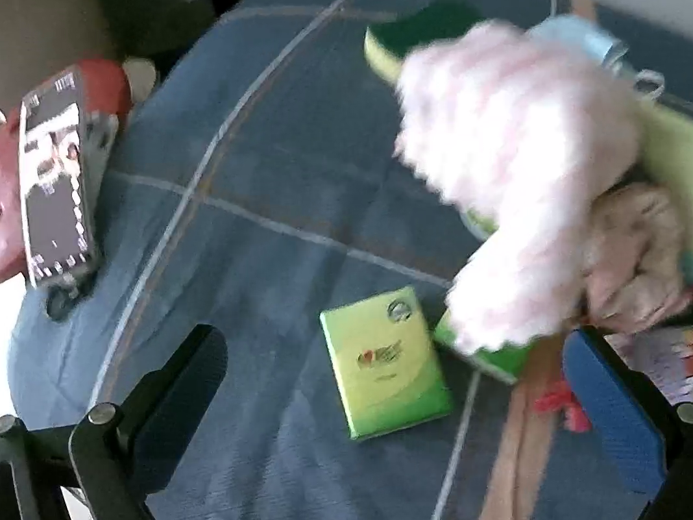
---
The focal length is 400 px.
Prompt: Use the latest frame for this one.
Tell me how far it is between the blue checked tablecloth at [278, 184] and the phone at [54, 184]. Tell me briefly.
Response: I'd say 0.177 m.

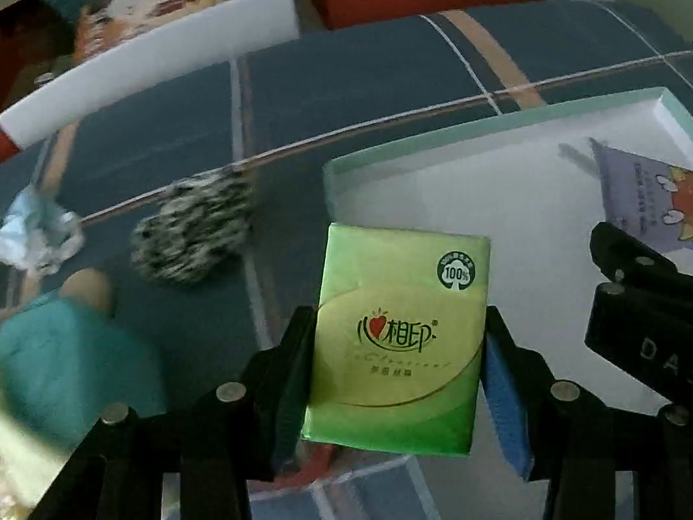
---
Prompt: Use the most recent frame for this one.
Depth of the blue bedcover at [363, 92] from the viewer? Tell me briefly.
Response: Looks like 0.311 m.

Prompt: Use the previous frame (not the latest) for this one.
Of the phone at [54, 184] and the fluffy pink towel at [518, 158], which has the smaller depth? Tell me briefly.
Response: It's the fluffy pink towel.

